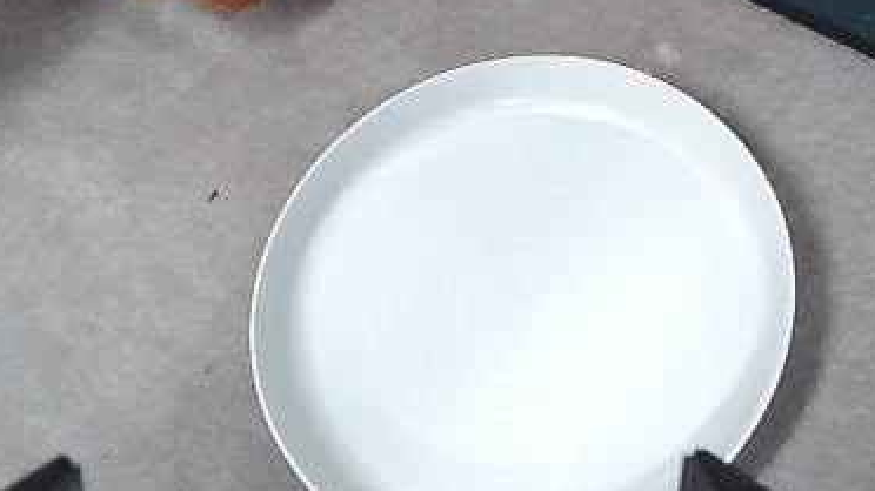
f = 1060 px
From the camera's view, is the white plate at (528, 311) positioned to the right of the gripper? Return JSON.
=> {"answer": true}
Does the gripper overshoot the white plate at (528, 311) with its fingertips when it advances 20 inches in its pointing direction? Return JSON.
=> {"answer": true}
